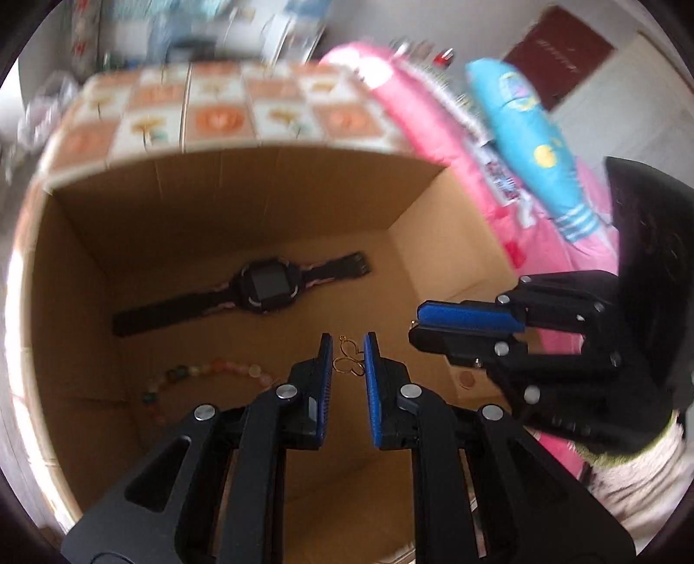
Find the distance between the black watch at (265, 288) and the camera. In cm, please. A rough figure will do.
20 cm

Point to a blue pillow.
(524, 129)

